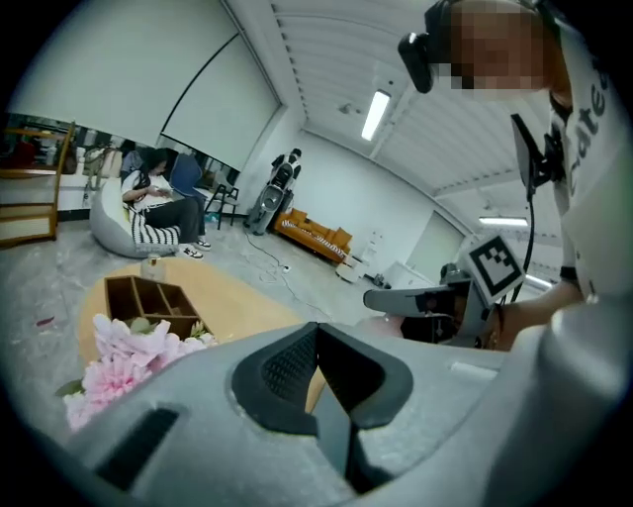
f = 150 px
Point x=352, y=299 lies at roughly 83.2 in from the camera.
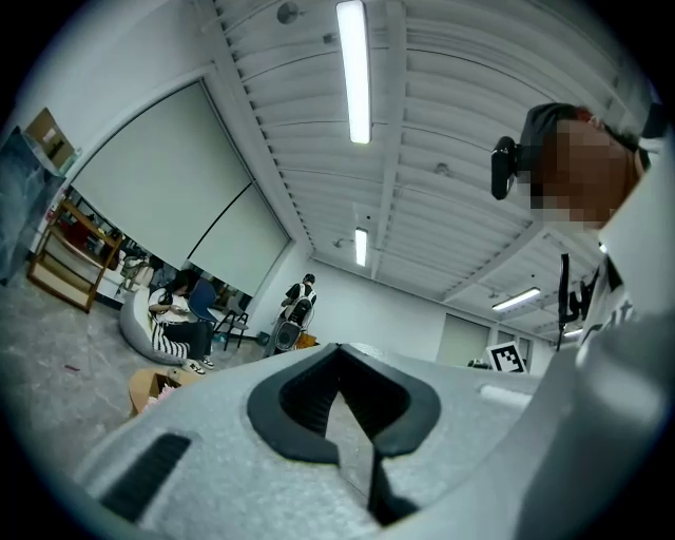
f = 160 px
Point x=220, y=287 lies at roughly 99.1 in from the camera.
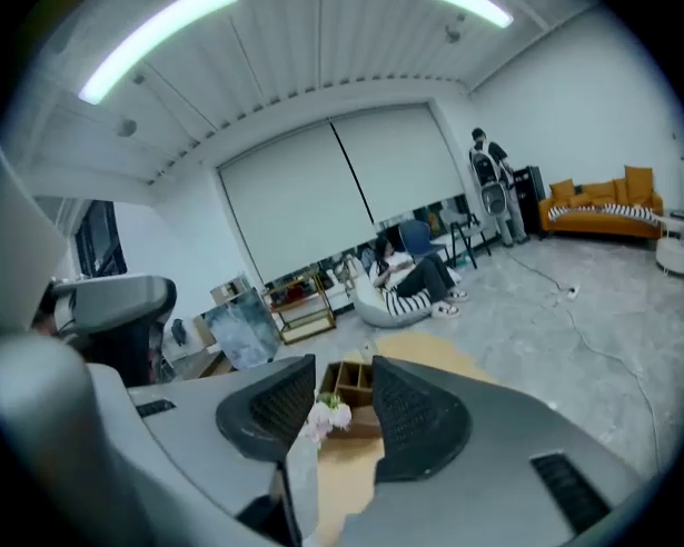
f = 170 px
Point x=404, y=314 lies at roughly 54.0 in from the camera.
